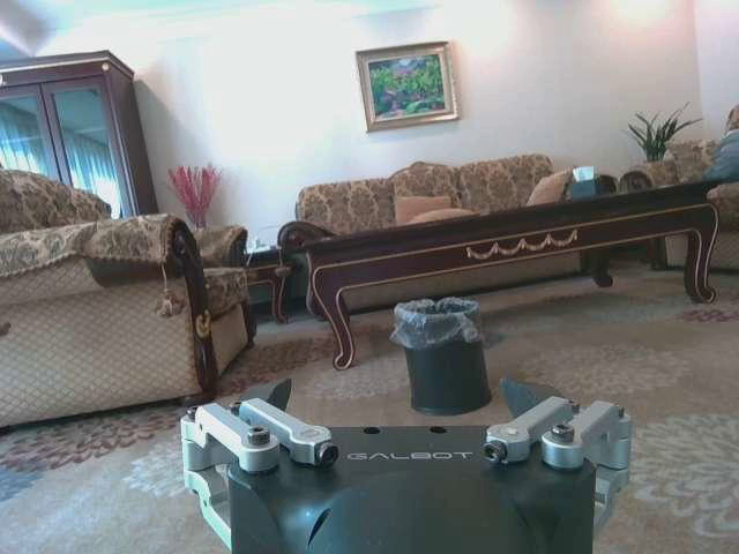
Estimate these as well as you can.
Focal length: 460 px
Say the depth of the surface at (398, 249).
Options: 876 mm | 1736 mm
1736 mm
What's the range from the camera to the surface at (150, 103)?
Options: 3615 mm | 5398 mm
3615 mm
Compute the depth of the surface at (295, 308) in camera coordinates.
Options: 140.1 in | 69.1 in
140.1 in
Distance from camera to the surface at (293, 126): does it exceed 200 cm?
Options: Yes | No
Yes
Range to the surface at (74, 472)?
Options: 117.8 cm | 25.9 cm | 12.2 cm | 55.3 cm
117.8 cm
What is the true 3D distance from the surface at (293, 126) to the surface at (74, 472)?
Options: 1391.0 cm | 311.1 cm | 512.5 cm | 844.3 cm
311.1 cm
